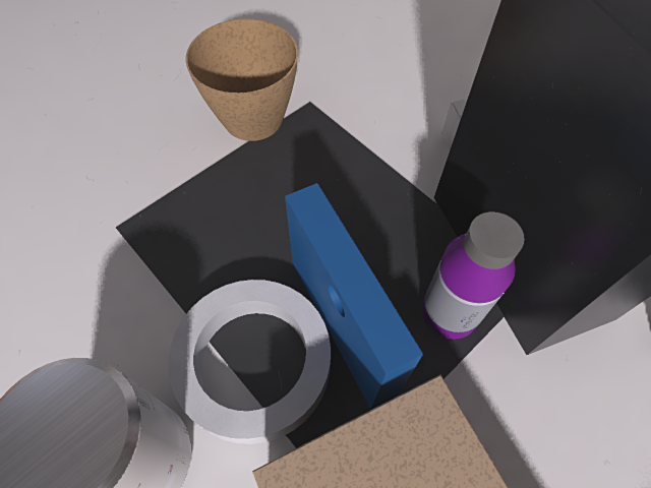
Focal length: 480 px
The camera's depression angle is 60°.
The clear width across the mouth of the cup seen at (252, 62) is 9.0 centimetres.
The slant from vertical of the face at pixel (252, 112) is 13°.
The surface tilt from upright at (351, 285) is 90°.
